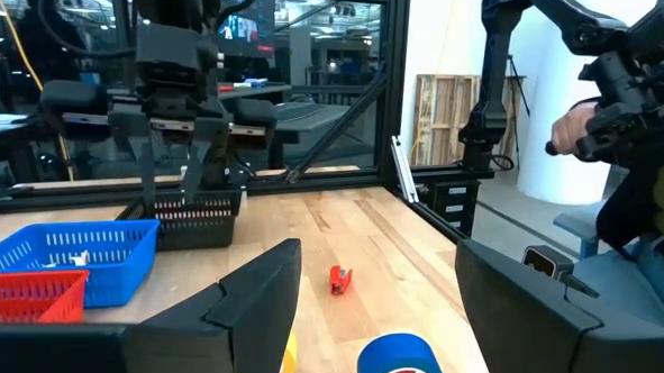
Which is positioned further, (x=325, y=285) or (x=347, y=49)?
(x=347, y=49)

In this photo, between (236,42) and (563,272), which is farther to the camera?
(236,42)

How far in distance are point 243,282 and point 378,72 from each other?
0.72 metres

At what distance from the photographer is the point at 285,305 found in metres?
0.09

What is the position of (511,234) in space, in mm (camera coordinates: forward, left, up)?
(2573, -1301, -345)

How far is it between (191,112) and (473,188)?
70.3 centimetres

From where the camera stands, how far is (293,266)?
0.09 meters

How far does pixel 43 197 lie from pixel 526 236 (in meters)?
2.71

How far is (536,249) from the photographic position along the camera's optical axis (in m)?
0.41

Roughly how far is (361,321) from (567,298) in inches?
13.08

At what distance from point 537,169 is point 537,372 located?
146.46 inches

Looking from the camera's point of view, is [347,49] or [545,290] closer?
[545,290]

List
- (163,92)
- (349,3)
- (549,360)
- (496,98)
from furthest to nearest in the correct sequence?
(349,3) → (496,98) → (163,92) → (549,360)

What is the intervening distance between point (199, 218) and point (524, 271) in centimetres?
49.6

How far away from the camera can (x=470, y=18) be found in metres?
3.37

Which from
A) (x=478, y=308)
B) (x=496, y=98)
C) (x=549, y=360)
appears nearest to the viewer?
(x=549, y=360)

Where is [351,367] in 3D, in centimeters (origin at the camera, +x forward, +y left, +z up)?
(31.7, -1.7, -16.0)

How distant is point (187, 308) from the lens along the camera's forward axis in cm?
6.4

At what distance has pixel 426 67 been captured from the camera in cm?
343.5

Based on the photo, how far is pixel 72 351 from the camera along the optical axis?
0.04 meters

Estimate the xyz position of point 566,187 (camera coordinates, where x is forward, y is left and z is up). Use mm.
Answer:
(3098, -2059, -5)

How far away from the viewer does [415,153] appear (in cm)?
365.7

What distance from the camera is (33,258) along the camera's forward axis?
0.44 meters
